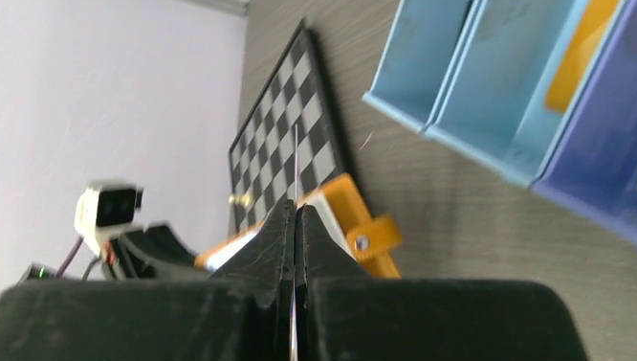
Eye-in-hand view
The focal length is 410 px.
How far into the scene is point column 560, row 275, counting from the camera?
25.0cm
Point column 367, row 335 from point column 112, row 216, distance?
40.8cm
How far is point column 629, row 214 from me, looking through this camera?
17.3cm
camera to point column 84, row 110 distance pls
72.7cm
